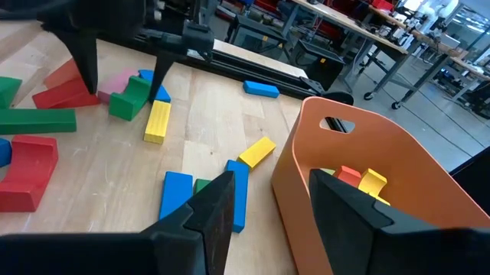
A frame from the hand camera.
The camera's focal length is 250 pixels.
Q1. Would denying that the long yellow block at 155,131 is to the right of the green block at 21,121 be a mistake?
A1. Yes.

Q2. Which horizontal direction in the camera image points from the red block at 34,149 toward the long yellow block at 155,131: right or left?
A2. Right.

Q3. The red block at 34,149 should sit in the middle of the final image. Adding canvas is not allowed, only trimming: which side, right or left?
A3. Right.

